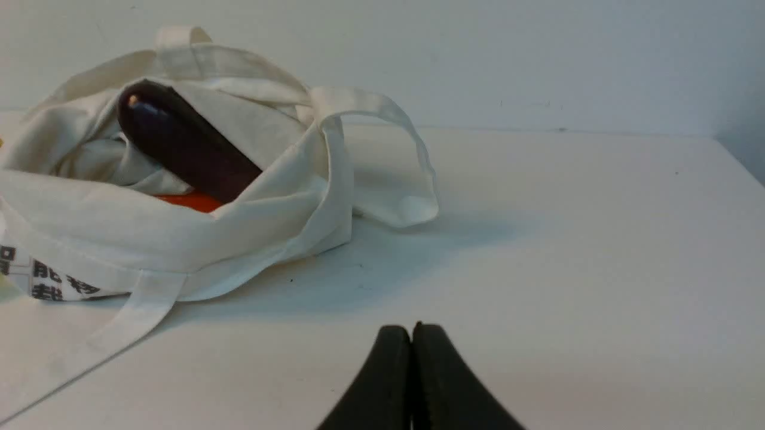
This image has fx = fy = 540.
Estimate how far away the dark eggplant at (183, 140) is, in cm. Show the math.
Real span ≈ 4.6 cm
Edges: (162, 164), (204, 118)
Apparent span = sqrt((204 - 162)^2 + (164 - 118)^2) = 62 px
Depth = focal length * real span / apparent span = 540 * 4.6 / 62 = 40.1 cm
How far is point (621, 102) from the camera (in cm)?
61.8
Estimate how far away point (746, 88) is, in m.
0.592
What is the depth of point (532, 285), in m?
0.386
